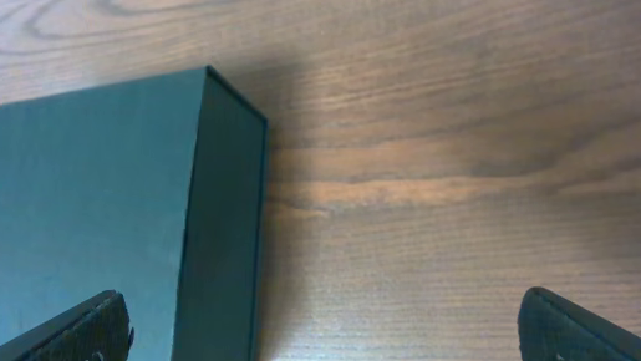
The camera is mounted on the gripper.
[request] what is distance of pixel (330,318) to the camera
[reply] around 25.6 centimetres
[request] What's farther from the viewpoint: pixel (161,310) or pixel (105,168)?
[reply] pixel (105,168)
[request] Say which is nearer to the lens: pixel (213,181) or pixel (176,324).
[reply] pixel (176,324)
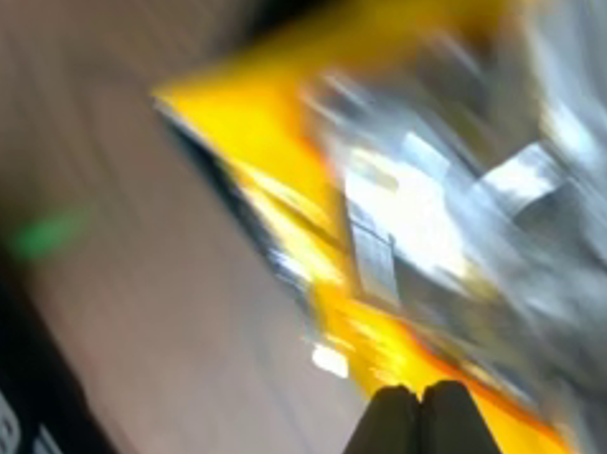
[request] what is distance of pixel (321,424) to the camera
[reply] around 29.3 centimetres
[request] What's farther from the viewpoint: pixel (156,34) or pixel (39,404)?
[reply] pixel (39,404)
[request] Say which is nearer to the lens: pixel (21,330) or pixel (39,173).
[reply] pixel (39,173)
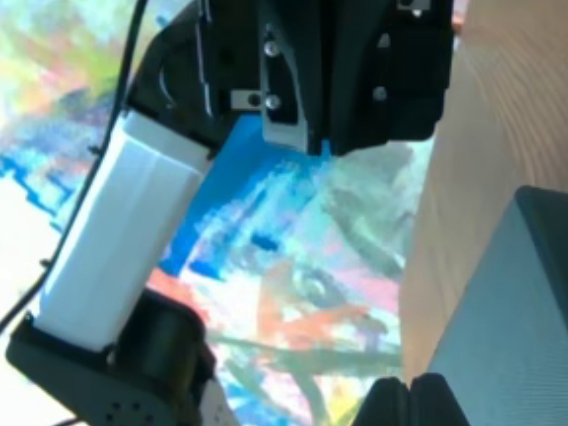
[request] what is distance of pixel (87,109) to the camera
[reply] around 122.8 centimetres
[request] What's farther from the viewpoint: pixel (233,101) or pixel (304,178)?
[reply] pixel (304,178)
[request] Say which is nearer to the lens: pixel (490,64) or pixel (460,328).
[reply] pixel (460,328)
